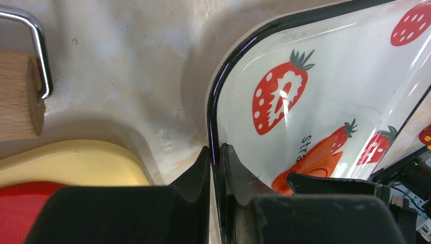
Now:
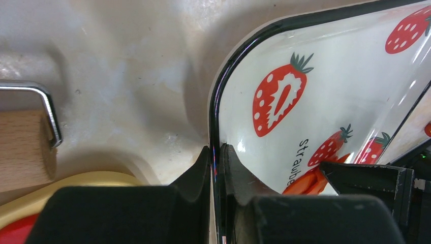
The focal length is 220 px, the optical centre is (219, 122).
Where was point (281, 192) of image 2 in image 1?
moved
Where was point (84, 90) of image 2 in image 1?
[82, 41]
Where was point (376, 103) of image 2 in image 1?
[380, 101]
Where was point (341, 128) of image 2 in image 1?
[345, 123]
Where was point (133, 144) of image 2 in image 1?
[131, 113]
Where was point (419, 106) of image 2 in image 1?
[418, 111]
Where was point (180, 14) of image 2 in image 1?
out of view
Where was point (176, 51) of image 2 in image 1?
[187, 9]
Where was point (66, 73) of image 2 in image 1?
[63, 16]
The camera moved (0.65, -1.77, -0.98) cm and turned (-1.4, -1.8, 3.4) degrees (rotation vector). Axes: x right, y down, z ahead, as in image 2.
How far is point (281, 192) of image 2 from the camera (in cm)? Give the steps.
Match in image 1: it moved, so can't triangulate
Estimated depth: about 7.8 cm
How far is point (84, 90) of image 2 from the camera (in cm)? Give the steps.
Match in image 1: (82, 41)
Lens distortion: small
Without the rotation = (82, 41) rotated by (1.4, 1.8, -3.4) degrees = (86, 44)
Parallax in y = 44 - 90 = -46 px
Pixels from centre = 44 - 122 = -78 px
Depth = (focal length * move down - pixels from centre * move ahead) / parallax = (220 * (-1.77) - (-78) * (-0.98)) / (-46) = (-389.4 - 76.44) / (-46) = -465.84 / (-46) = 10.1 cm
